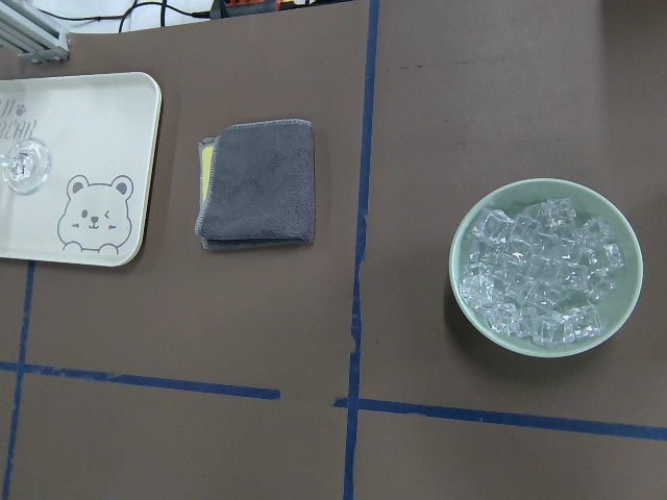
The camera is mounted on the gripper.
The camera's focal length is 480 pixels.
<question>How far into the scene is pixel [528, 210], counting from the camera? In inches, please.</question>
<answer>That's 15.3 inches.</answer>
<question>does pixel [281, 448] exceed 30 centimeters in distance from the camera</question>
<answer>Yes.</answer>
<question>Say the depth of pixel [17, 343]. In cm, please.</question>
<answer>It's 55.9 centimeters away.</answer>
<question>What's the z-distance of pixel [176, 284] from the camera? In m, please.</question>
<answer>Depth: 0.511 meters.</answer>
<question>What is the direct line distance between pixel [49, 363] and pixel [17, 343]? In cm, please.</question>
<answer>Roughly 5.3 centimeters.</answer>
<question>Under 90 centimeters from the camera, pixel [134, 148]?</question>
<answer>Yes.</answer>
